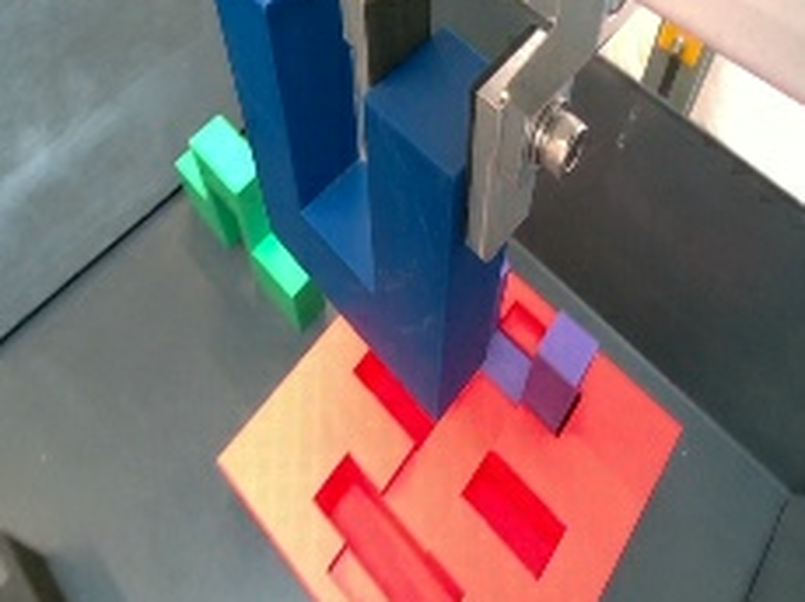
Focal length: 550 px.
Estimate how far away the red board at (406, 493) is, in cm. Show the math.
Physical span ≈ 24.6 cm
Edges: (252, 418), (604, 590)
Apparent span = √((604 - 252)² + (590 - 418)²) = 392 px
Depth = focal length · physical span / apparent span = 550 · 24.6 / 392 = 34.5 cm
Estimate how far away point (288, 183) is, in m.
0.197
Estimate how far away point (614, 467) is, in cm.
37.1
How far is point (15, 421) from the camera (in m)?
0.435
